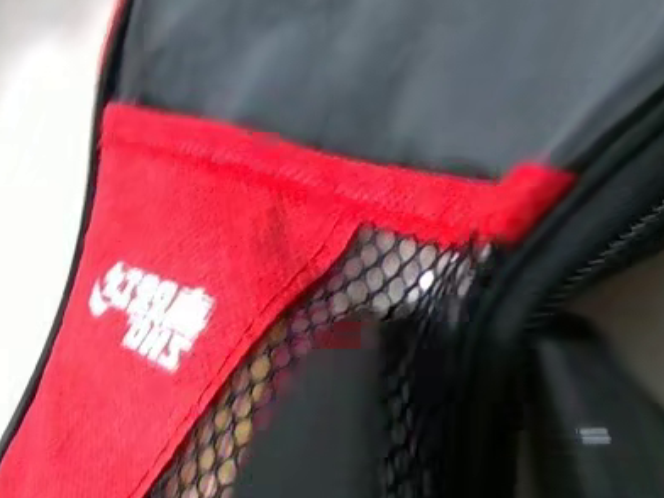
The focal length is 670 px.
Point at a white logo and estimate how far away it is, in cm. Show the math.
Location: (168, 314)
Edges: (126, 348), (164, 280)
Apparent size = sqrt((164 - 126)^2 + (348 - 280)^2) = 78 px
True size: about 1.5 cm
Distance = focal length * true size / apparent size = 670 * 1.5 / 78 = 12.9 cm
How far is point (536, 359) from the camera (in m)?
0.079
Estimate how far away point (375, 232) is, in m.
0.104
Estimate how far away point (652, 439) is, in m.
0.069
